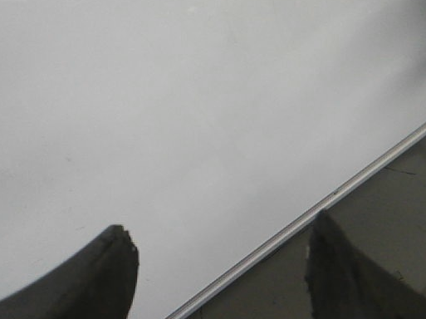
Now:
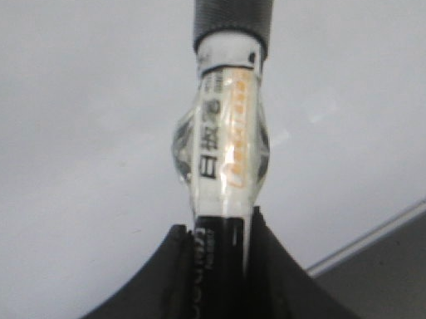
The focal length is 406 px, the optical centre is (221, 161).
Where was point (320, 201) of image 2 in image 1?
[249, 194]
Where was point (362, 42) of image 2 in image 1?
[268, 53]
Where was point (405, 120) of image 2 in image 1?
[310, 119]
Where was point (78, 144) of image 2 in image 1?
[25, 137]
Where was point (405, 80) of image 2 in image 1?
[305, 85]
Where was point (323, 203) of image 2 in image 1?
[251, 195]
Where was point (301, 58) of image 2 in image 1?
[220, 64]
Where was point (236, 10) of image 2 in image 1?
out of view
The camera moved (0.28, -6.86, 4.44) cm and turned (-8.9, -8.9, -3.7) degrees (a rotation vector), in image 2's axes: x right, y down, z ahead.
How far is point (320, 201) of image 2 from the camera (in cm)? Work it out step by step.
Same point in image 1: (249, 194)
Lens distortion: small
With the camera's turn undone = (249, 194) rotated by (8.9, 8.9, 3.7) degrees = (313, 135)
Shift in y = 135 − 201 = -66 px
Pixels from centre = 135 − 161 = -26 px
Depth = (focal length × move down − pixels from centre × move ahead) ÷ shift = (406 × (-6.86) − (-26) × 4.44) ÷ (-66) = (-2785.16 − (-115.44)) ÷ (-66) = -2669.72 ÷ (-66) = 40.5 cm
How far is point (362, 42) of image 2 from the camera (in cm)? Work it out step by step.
Same point in image 1: (268, 53)
Lens distortion: small
With the camera's turn undone = (268, 53) rotated by (8.9, 8.9, 3.7) degrees = (348, -17)
Shift in y = -17 − 42 = -59 px
Pixels from centre = -17 − 161 = -178 px
Depth = (focal length × move down − pixels from centre × move ahead) ÷ shift = (406 × (-6.86) − (-178) × 4.44) ÷ (-59) = (-2785.16 − (-790.32)) ÷ (-59) = -1994.84 ÷ (-59) = 33.8 cm
